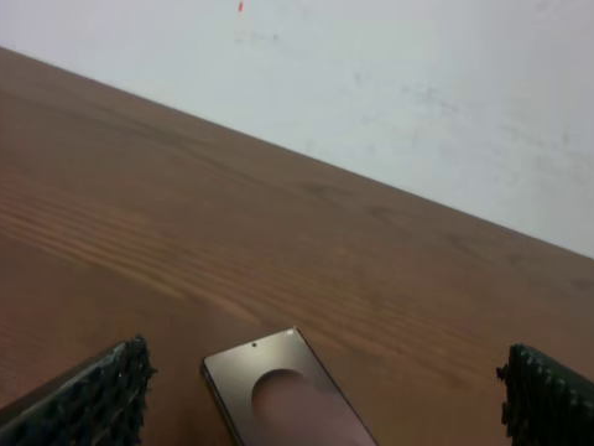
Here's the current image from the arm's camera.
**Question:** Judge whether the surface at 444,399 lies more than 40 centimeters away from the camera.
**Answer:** no

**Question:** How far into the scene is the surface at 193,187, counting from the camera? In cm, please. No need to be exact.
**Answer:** about 45 centimeters

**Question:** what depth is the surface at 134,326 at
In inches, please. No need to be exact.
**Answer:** about 11 inches

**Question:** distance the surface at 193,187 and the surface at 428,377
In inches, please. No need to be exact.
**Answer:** about 12 inches

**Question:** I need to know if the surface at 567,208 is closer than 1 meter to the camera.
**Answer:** yes

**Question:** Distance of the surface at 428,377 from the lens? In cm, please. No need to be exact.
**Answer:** about 32 centimeters

